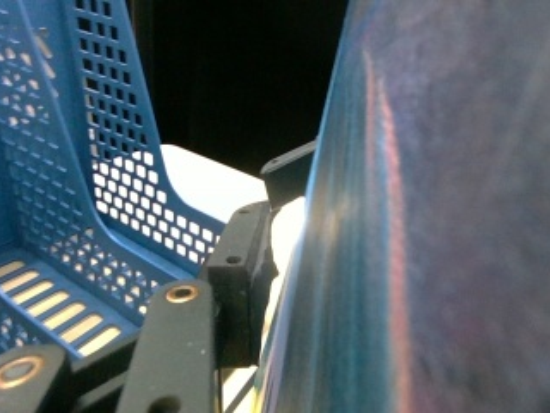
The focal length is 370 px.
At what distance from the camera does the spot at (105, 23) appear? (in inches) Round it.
14
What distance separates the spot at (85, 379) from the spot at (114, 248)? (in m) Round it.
0.27
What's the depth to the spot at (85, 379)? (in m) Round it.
0.08
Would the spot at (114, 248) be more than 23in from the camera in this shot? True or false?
False
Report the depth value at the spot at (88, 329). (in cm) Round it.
34
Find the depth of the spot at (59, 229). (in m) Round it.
0.36
